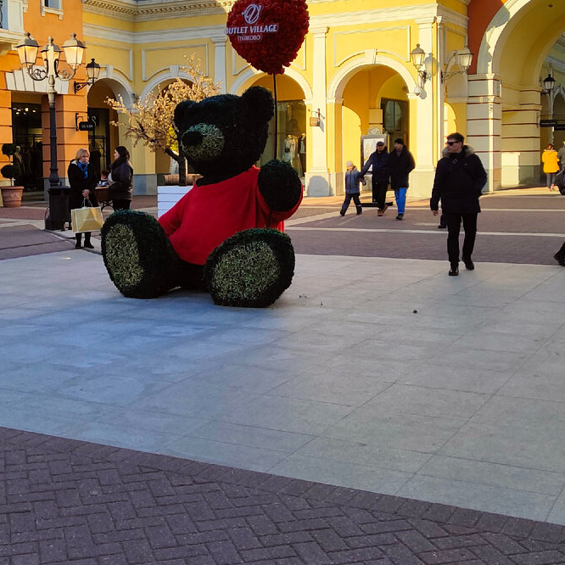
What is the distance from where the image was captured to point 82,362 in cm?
627

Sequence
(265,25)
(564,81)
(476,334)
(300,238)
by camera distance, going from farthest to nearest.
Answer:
(564,81), (300,238), (265,25), (476,334)

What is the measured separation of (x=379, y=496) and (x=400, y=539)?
0.41 meters

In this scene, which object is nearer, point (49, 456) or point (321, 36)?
point (49, 456)

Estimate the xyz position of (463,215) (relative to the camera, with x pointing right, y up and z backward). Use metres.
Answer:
(2.24, 0.85, -10.74)

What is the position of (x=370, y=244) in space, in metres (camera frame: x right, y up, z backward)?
(1.42, 0.63, -14.04)

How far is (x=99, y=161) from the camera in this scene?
29632mm

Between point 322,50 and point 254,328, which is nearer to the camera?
point 254,328

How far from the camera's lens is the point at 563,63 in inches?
1643

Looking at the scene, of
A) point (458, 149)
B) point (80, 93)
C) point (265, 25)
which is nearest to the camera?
point (265, 25)

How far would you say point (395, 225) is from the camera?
17.5 metres

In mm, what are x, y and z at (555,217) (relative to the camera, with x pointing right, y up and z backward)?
(5931, 1449, -19066)

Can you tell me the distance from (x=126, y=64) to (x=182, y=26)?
101 inches

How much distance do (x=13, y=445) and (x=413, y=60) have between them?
22.3 meters

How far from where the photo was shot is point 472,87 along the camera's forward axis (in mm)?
27803

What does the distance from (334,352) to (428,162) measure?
1953 centimetres

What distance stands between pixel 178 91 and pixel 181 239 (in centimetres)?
1914

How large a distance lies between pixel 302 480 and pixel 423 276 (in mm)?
6631

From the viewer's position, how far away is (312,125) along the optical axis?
27097mm

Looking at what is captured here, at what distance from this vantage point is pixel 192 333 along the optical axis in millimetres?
7252

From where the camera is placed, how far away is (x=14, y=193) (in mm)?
24639

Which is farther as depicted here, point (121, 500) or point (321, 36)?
point (321, 36)

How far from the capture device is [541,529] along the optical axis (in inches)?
145
